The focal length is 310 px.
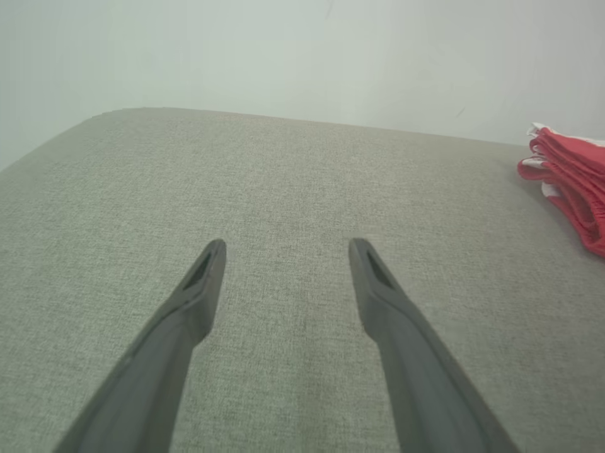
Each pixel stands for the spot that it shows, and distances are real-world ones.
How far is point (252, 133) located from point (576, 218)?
324mm

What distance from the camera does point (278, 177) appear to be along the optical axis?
0.921 ft

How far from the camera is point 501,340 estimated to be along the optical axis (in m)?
0.18

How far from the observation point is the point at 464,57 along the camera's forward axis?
1.749 feet

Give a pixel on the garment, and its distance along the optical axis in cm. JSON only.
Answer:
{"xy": [604, 195], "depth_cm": 23.9}

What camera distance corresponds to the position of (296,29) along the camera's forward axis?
51.9cm

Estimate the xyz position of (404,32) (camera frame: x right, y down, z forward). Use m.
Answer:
(0.167, -0.321, 0.516)

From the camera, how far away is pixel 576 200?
0.862 feet

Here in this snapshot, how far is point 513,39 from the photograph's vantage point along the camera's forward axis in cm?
51.4

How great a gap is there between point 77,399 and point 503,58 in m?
0.70

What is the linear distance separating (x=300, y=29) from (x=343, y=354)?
0.54 m

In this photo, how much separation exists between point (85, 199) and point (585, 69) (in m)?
0.77

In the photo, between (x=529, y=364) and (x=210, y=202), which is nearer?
(x=529, y=364)

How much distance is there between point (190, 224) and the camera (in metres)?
0.23

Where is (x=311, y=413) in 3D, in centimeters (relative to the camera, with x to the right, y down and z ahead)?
(0.5, 9.2, 14.5)

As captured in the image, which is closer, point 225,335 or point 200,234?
point 225,335

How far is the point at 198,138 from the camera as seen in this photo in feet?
1.12

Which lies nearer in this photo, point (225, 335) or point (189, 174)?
point (225, 335)
